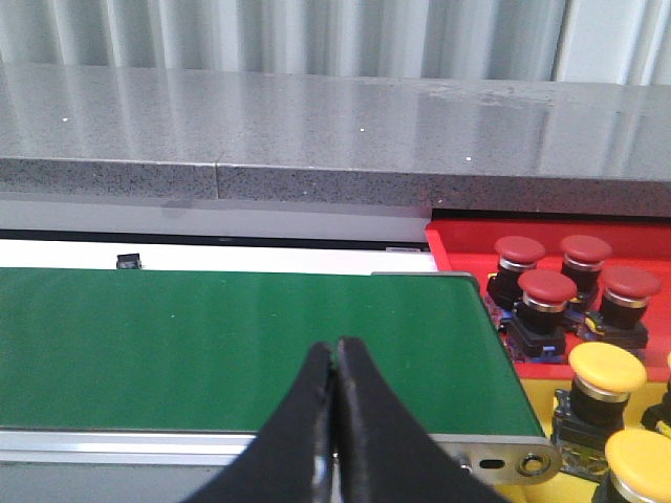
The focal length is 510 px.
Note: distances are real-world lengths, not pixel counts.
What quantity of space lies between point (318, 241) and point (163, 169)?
0.582 ft

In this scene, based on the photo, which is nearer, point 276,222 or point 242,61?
point 276,222

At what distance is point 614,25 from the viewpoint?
91.4 cm

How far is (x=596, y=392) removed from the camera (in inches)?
10.92

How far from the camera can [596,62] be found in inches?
36.92

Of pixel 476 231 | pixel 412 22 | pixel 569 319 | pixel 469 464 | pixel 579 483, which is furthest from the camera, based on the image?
pixel 412 22

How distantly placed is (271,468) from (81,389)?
24.0 centimetres

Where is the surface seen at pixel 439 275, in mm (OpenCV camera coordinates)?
(79, 26, 379)

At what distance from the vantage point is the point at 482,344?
30.9cm

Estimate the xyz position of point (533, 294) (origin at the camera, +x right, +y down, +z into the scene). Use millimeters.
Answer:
(135, 37, 349)

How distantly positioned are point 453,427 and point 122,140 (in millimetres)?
475

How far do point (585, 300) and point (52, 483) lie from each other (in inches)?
14.81

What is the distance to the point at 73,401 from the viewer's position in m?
0.261

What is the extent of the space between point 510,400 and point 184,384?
17.0 centimetres

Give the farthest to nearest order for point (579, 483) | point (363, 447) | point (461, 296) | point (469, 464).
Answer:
point (461, 296) > point (579, 483) > point (469, 464) > point (363, 447)

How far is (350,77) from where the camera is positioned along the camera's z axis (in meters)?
0.963

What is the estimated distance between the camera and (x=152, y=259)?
535mm

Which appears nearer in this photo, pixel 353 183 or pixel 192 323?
pixel 192 323

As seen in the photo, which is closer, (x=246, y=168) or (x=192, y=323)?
(x=192, y=323)

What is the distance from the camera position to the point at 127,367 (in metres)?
0.285

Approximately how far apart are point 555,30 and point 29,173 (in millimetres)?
867

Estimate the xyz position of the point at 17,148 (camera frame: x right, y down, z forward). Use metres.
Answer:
(-0.327, -0.095, 0.541)

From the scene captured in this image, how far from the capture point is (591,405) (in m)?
0.284
